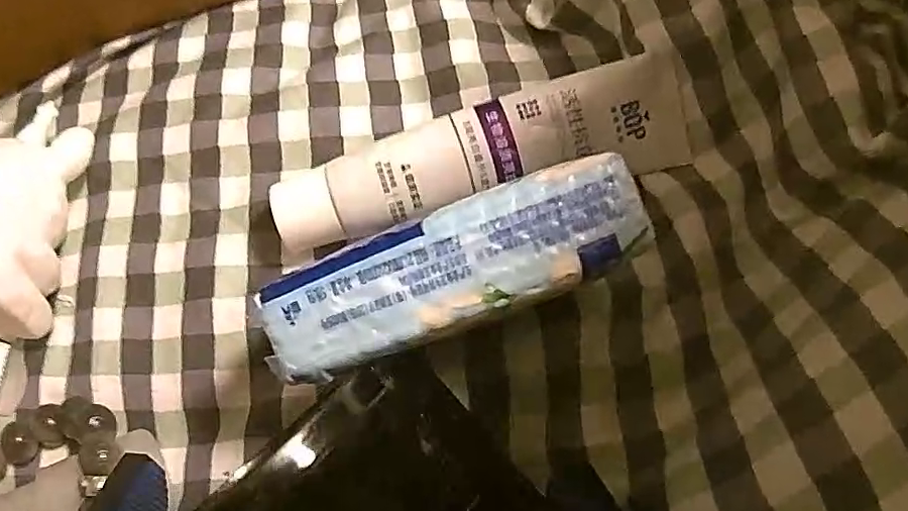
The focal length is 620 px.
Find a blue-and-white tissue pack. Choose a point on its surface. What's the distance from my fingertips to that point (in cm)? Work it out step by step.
Where the fingertips would meet: at (368, 477), depth: about 12.9 cm
Blue-and-white tissue pack: at (460, 269), depth: about 10.7 cm
Forward = object depth - fingertip depth = 10.7 - 12.9 = -2.2 cm
Right of the fingertips: about 1.6 cm
Down from the fingertips: about -4.3 cm
Distance = sqrt(forward^2 + right^2 + down^2) = sqrt((-2.2)^2 + 1.6^2 + (-4.3)^2) = 5.1 cm
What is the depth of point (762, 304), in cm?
12.8
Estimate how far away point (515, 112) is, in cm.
14.6
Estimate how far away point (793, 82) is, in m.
0.125
